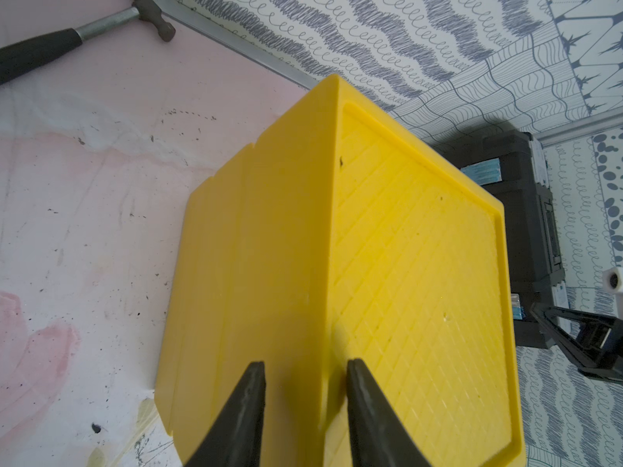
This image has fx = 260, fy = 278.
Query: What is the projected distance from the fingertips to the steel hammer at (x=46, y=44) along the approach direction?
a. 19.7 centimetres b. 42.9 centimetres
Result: a
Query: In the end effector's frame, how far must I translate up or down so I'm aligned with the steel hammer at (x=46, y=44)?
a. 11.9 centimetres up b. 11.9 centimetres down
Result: a
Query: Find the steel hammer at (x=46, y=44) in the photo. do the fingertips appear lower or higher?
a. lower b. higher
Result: a
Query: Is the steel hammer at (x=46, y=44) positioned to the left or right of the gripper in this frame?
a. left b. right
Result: a
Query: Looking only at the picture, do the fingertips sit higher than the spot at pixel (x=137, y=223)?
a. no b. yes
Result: a
